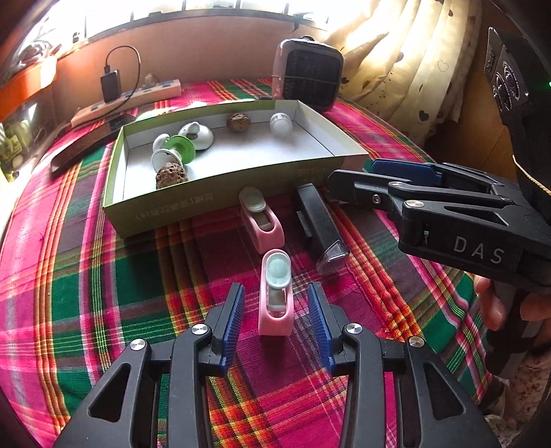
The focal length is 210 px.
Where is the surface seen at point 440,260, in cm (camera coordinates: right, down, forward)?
(6.0, 0.9, 5.9)

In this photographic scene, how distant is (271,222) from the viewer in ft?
0.462

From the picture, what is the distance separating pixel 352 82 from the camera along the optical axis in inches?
20.48

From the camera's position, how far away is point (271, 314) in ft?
0.343

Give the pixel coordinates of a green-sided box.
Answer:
(220,202)

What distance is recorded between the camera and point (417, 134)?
697mm

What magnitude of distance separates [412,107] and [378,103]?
185 millimetres

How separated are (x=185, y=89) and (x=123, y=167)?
333mm

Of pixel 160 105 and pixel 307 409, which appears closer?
pixel 307 409

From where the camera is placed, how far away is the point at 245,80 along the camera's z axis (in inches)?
17.44

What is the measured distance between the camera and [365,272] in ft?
0.495

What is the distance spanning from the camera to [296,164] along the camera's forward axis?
0.528 feet

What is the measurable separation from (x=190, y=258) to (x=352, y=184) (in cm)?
11.4

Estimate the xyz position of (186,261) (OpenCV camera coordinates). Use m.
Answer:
(-0.061, 0.019, 0.135)

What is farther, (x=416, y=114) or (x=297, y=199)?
(x=416, y=114)

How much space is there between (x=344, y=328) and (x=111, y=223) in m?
0.155

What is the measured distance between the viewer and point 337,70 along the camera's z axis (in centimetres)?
26.4

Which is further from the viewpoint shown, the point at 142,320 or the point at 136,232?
the point at 136,232
